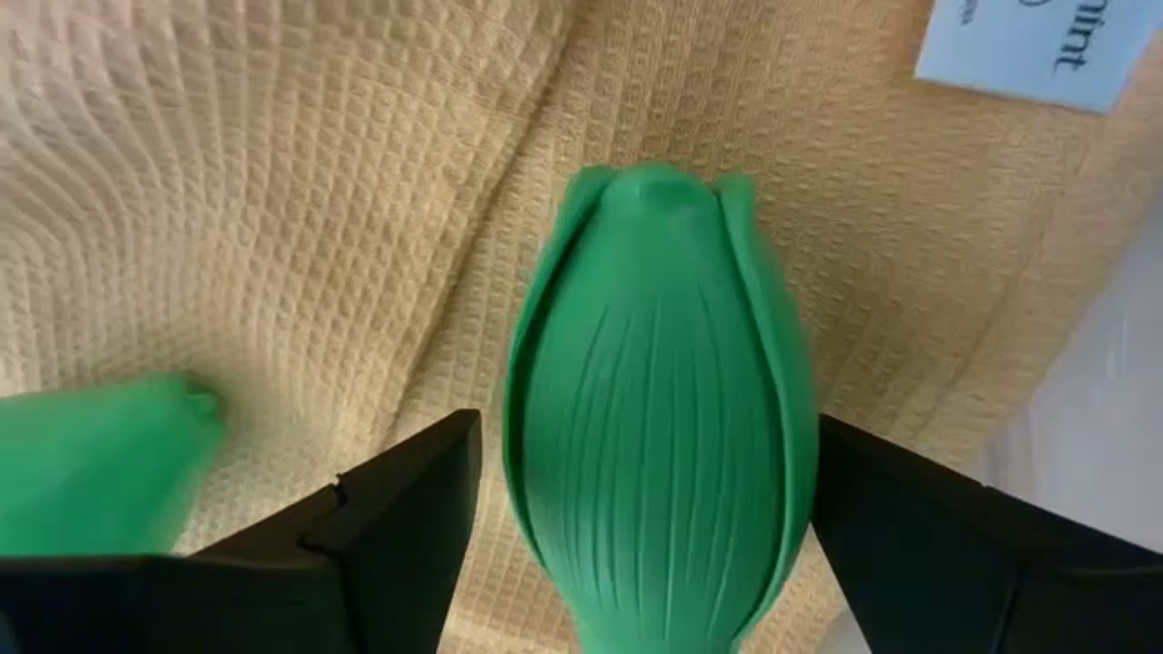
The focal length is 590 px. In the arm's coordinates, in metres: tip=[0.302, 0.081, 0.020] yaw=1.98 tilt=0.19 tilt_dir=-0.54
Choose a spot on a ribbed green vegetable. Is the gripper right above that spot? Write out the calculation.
Ribbed green vegetable: at (655, 400)
Where the gripper would land: (641, 435)
Gap right in the image ≈ 0.003 m
Gap up in the image ≈ 0.022 m
Image right, in the arm's axes = (cos(yaw), sin(yaw)) = (cos(1.98), sin(1.98)) = (-0.398, 0.917)
Image up, in the arm's axes = (-sin(yaw), cos(yaw)) = (-0.917, -0.398)
Move = gap right * image right + gap up * image up = 0.003 * (-0.398, 0.917) + 0.022 * (-0.917, -0.398) = (-0.021, -0.006) m
Target = tip + move = (0.302, 0.081) + (-0.021, -0.006) = (0.281, 0.075) m
Length of the move = sqrt((-0.021)^2 + (-0.006)^2) = 0.022 m
Lined up (within 0.02 m)? 0.022 >= 0.02, so no
